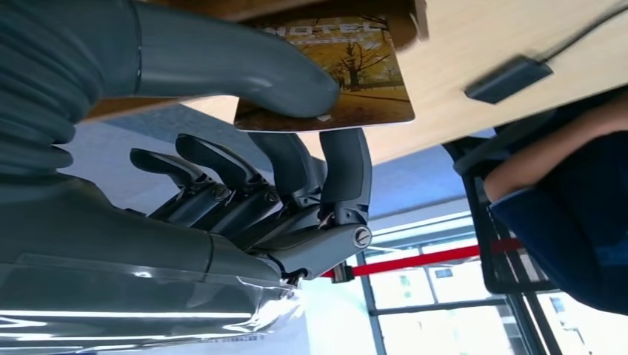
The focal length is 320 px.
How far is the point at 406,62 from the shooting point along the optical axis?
1.033ft

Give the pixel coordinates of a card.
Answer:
(336, 78)
